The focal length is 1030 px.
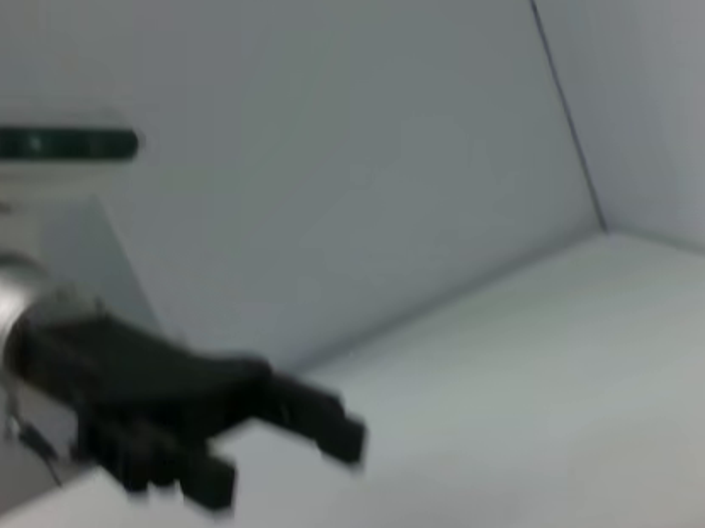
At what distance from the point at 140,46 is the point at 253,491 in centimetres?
34.6

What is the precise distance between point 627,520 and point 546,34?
0.490 meters

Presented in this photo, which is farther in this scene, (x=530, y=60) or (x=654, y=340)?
(x=530, y=60)

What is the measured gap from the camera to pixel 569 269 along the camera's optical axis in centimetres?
85.9

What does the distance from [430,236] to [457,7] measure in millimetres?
197

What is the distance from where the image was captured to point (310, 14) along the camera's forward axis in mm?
822

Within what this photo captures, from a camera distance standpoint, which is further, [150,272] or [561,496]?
[150,272]

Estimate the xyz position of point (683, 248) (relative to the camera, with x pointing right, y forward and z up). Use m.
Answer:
(0.262, 0.814, 0.012)

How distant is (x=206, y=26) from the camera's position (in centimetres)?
80.0

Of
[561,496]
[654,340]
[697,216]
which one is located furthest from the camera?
[697,216]

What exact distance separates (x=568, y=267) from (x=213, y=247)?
0.297 metres

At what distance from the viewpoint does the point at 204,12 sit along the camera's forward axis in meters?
0.798

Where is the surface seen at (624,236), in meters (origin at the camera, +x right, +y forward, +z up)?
(0.234, 0.887, 0.024)

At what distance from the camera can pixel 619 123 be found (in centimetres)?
84.2

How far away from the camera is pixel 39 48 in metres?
0.770

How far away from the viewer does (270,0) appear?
81.2 cm

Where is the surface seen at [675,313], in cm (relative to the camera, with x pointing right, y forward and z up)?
(22.2, 71.1, -3.4)

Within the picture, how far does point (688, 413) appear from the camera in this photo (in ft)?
1.928

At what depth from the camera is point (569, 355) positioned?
2.330ft

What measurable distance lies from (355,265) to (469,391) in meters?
0.199

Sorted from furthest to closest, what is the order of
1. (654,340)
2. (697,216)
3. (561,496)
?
(697,216) > (654,340) > (561,496)

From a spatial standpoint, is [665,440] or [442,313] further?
[442,313]

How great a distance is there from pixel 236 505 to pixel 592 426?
0.242 meters
